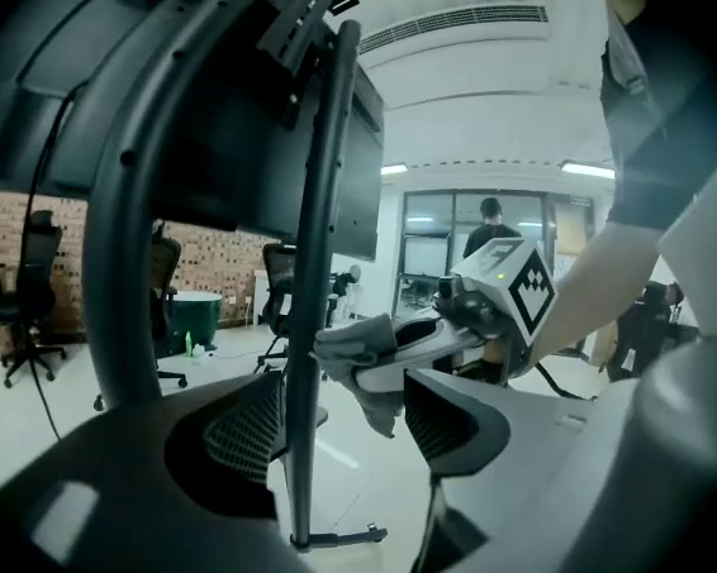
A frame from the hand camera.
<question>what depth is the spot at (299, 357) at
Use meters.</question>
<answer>0.24 m</answer>
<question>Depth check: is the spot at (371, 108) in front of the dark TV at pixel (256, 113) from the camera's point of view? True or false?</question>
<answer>False</answer>
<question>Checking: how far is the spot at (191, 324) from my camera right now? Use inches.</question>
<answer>58 in</answer>
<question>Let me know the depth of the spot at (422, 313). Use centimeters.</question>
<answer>20 cm</answer>
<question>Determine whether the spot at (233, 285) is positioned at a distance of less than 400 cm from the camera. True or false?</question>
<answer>True</answer>
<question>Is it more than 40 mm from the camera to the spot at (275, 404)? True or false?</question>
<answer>True</answer>
